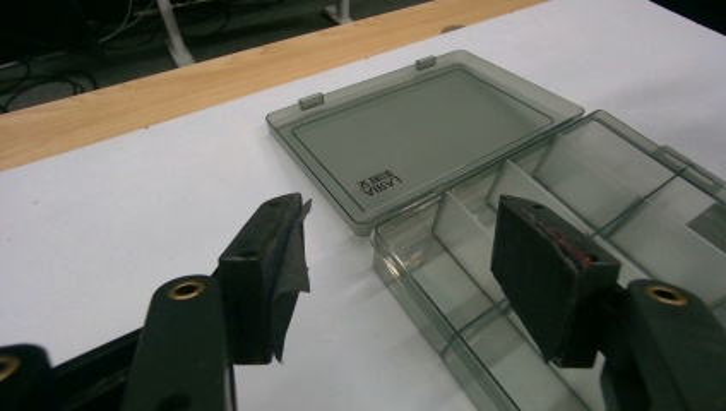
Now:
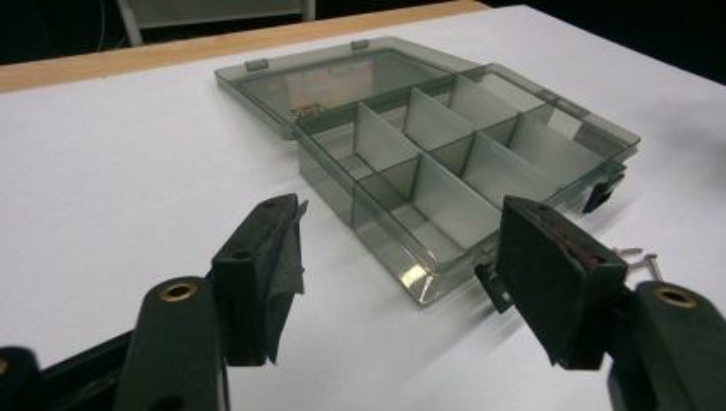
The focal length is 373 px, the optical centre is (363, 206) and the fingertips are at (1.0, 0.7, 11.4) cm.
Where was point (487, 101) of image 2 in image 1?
[593, 174]
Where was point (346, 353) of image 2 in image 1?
out of view
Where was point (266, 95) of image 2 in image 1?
[325, 150]
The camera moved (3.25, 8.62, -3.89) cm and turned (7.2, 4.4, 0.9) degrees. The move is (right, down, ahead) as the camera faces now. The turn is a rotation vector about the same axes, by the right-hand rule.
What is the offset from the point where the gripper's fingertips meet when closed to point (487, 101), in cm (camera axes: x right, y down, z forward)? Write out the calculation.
Same point in image 1: (593, 174)
Lens distortion: small
Without the rotation = (593, 174) rotated by (-7.2, -4.4, -0.9) degrees = (554, 218)
Parallax in y = 218 - 101 = 117 px
Pixels from centre = 218 - 206 = 12 px
Depth = (focal length * move down - pixels from centre * move ahead) / parallax = (373 * 8.62 - 12 * (-3.89)) / 117 = (3215.26 - (-46.68)) / 117 = 3261.94 / 117 = 27.9 cm
Right of the camera = (x - centre x) * depth / focal length = (487 - 363) * 27.9 / 373 = 9.3 cm
Down from the camera = (y - centre y) * depth / focal length = (101 - 206) * 27.9 / 373 = -7.9 cm
From the fingertips = (right, down, depth) - fingertips = (9.3, -7.9, 27.9) - (1.0, 0.7, 11.4) = (8.3, -8.6, 16.5) cm
Between the fingers? no
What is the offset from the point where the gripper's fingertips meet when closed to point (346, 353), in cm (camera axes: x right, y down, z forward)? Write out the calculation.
Same point in image 1: out of view, so can't triangulate
Estimated depth ~ 16.9 cm
Right of the camera = (x - centre x) * depth / focal length = (346 - 363) * 16.9 / 373 = -0.8 cm
Down from the camera = (y - centre y) * depth / focal length = (353 - 206) * 16.9 / 373 = 6.7 cm
From the fingertips = (right, down, depth) - fingertips = (-0.8, 6.7, 16.9) - (1.0, 0.7, 11.4) = (-1.8, 6.0, 5.5) cm
Between the fingers? no
